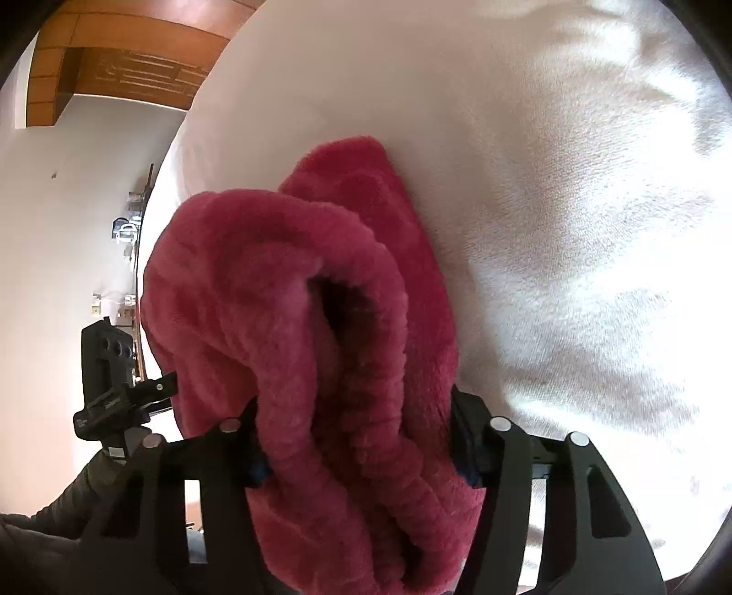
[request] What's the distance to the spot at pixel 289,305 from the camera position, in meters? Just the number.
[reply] 0.077
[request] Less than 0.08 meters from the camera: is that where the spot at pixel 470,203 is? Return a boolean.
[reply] false
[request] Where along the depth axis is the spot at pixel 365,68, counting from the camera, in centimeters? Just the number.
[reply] 14.0
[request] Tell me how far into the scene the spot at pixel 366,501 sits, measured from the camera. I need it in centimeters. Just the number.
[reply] 8.6
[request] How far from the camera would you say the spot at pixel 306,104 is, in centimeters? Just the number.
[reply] 16.9
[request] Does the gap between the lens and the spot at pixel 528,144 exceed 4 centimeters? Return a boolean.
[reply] true
